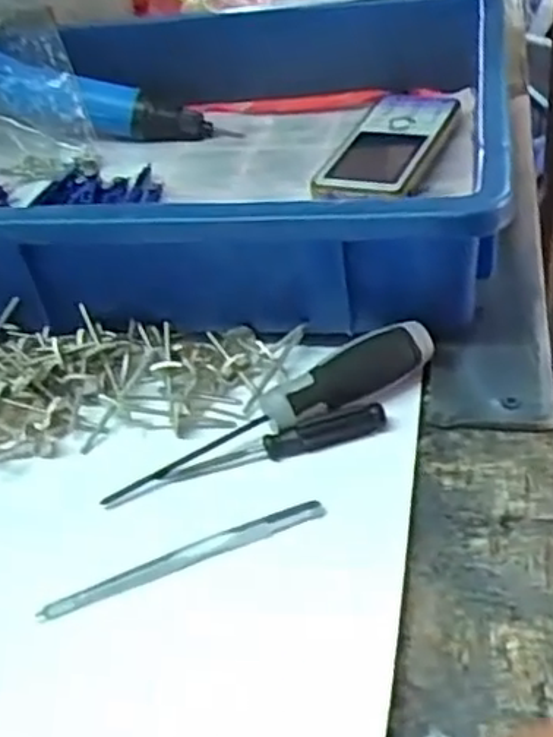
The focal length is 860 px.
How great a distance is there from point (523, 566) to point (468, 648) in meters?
0.038

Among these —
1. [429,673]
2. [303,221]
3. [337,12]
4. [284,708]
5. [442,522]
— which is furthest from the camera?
[337,12]

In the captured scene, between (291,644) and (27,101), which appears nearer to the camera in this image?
(291,644)

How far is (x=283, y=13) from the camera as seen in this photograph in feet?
1.922

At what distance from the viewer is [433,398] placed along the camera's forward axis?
36.1 cm

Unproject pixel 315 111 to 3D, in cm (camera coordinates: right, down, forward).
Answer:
(2.8, -18.4, 60.6)

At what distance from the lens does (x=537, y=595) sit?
28.6 cm

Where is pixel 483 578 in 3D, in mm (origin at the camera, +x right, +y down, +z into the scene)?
(70, 71, 294)

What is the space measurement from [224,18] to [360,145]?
0.157 metres

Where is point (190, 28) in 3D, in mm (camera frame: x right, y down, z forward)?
(-61, -240, 596)

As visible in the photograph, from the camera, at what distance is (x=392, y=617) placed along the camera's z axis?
15.49 inches

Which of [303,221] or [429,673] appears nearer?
[429,673]

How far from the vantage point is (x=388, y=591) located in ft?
1.293

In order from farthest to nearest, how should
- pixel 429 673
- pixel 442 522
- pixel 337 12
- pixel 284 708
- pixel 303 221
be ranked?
1. pixel 337 12
2. pixel 284 708
3. pixel 303 221
4. pixel 442 522
5. pixel 429 673

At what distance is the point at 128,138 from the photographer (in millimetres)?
605

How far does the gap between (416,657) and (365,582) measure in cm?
12.2

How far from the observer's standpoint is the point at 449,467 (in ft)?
1.107

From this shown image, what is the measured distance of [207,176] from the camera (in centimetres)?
54.9

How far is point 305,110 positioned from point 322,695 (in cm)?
39.5

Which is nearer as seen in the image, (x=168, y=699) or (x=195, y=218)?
(x=195, y=218)

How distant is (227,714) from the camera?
0.399 metres

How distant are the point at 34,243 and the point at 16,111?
25.7 cm

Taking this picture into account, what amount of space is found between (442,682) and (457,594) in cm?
3.2
